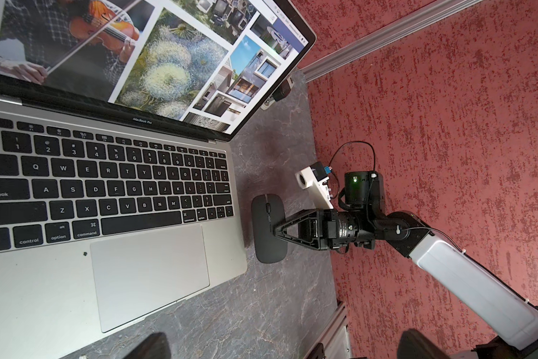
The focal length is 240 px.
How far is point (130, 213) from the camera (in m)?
0.272
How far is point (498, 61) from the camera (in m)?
0.578
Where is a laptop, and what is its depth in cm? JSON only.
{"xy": [101, 93], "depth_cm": 24.3}
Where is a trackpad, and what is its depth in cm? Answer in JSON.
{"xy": [149, 267], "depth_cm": 28.3}
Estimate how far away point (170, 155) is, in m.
0.325
